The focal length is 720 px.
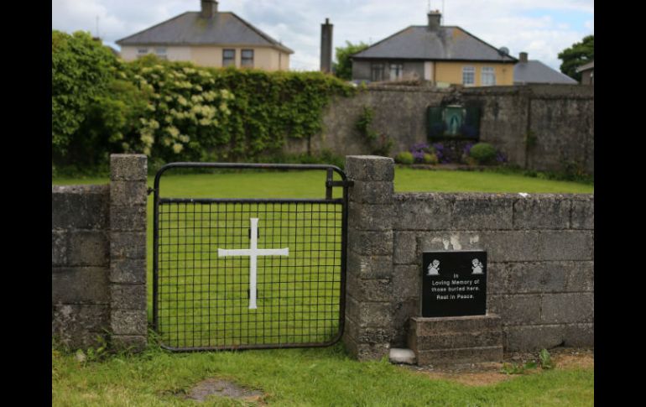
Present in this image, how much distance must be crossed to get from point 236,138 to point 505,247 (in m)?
17.9

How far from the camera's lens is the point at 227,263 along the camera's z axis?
9055 mm

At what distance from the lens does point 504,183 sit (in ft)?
66.3

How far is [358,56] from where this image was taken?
45.2m

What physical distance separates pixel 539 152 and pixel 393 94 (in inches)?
212

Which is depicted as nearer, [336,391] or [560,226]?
[336,391]

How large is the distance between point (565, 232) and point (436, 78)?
39.9 m

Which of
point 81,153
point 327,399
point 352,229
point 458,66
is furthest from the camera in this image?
point 458,66

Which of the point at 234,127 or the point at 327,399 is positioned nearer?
the point at 327,399

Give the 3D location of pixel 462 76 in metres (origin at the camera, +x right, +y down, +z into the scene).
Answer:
(8.97, -8.14, 46.00)

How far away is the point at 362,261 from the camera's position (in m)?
6.02

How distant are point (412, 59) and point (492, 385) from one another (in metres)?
41.4

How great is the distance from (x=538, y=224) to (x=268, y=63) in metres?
40.9

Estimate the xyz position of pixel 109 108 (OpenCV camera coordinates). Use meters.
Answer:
(-5.96, -2.65, 20.00)

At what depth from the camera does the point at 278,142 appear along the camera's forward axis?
78.7ft

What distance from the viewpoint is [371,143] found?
25109 millimetres

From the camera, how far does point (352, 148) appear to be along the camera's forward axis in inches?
986

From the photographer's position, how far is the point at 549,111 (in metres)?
23.4

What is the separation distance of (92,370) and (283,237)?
5027 millimetres

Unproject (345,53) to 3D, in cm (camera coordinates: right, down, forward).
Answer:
(207, -1397, 6662)

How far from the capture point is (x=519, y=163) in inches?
950

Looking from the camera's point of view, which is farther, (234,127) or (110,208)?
(234,127)

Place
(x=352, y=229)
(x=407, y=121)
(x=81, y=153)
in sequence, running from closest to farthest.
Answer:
(x=352, y=229), (x=81, y=153), (x=407, y=121)
